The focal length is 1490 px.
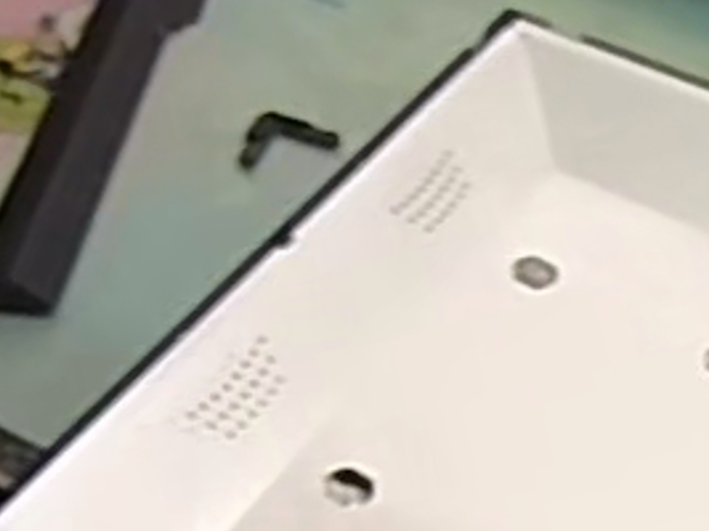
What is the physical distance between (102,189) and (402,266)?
0.158 metres

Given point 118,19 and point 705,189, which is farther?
point 118,19

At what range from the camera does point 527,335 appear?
66.7 centimetres

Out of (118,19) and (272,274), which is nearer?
(272,274)

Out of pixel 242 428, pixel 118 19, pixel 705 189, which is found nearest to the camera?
pixel 242 428

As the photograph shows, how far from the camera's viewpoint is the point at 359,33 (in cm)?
84.2

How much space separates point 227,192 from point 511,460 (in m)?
0.206

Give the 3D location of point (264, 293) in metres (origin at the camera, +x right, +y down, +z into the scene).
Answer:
(-0.040, 0.012, 0.650)

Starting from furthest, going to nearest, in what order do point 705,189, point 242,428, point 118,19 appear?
point 118,19 > point 705,189 > point 242,428

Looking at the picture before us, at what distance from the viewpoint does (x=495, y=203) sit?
709mm

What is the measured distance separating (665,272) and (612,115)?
0.286 feet

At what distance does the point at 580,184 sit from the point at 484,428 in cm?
14.8

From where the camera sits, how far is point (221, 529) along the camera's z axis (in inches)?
22.98

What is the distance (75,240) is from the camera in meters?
0.701

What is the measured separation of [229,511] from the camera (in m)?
0.590

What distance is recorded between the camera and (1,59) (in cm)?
79.3

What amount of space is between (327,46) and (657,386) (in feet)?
0.952

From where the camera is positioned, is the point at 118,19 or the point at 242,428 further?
the point at 118,19

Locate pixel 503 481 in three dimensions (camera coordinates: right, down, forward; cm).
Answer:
(6.0, 8.7, 61.5)

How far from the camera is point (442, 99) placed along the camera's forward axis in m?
0.734

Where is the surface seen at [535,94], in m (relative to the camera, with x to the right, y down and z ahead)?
(0.090, -0.086, 0.749)

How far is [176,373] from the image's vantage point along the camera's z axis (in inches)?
24.53

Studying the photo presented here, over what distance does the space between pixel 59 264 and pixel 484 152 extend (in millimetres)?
211
